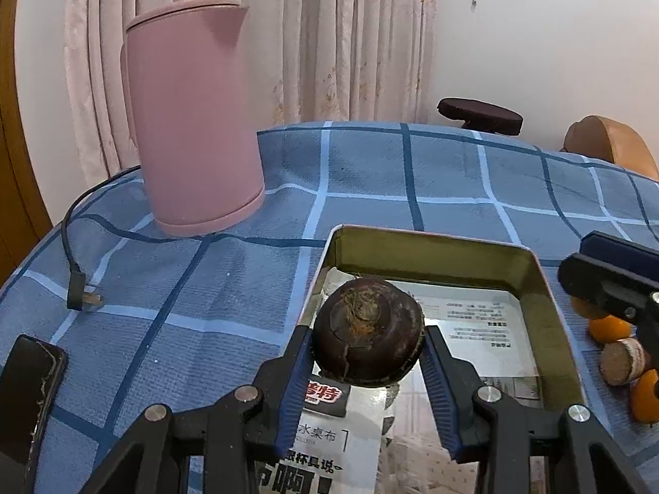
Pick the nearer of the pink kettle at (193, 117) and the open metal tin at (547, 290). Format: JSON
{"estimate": "open metal tin"}

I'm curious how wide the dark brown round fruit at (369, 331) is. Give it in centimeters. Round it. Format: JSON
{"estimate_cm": 4}

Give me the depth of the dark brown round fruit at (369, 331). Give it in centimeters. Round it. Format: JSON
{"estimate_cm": 10}

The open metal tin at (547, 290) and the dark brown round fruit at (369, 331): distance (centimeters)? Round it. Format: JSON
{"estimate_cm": 14}

